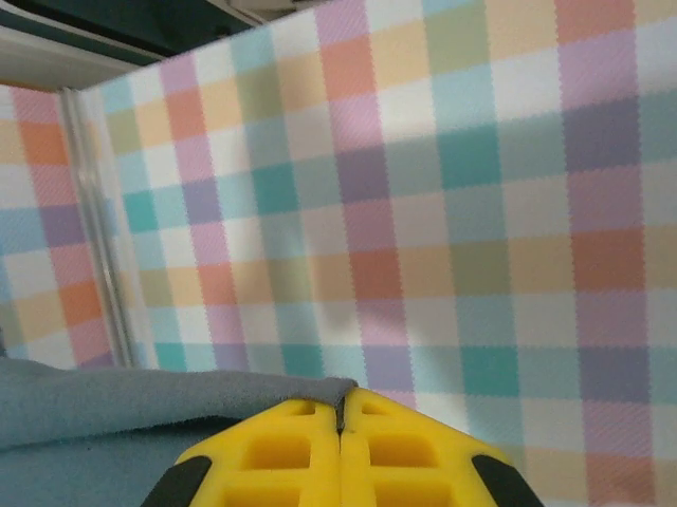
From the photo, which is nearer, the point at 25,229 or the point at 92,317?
the point at 25,229

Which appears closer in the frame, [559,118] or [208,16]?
[559,118]

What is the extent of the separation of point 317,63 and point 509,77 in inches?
12.02

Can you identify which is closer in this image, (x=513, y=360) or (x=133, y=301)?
(x=513, y=360)

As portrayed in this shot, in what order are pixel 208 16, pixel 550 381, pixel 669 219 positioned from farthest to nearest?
pixel 208 16
pixel 550 381
pixel 669 219

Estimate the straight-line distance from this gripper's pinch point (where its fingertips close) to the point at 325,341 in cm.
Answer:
71.3

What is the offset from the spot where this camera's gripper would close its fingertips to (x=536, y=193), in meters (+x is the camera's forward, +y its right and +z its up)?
(0.515, 0.297, 0.125)

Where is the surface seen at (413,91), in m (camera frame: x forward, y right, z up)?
(0.648, 0.124, 0.256)

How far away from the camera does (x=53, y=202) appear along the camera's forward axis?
2.876 ft

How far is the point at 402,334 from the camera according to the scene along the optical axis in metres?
0.73

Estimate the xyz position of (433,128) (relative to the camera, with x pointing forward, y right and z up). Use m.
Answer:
(0.647, 0.155, 0.198)

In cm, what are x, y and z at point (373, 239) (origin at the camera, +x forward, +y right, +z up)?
(71.8, 7.0, 2.7)

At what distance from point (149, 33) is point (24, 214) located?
9.326 feet

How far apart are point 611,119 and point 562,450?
50.8 cm

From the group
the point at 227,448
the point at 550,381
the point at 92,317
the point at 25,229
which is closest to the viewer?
the point at 227,448

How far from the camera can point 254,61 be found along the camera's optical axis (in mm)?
741

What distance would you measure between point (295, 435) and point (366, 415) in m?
0.01

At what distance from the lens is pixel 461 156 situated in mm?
639

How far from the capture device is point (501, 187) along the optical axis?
0.62 m

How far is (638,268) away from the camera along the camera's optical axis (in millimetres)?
577

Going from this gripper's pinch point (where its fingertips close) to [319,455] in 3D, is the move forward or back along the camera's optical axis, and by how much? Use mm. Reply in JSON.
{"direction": "back", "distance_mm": 27}

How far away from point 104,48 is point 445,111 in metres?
3.23

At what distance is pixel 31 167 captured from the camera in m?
0.84

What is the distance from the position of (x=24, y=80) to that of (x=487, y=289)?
11.976 ft

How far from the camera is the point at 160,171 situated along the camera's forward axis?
0.87 metres

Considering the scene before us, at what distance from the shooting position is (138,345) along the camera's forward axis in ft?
3.27

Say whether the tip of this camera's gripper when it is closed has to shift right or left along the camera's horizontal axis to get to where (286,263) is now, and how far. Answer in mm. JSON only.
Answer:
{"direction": "left", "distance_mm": 92}
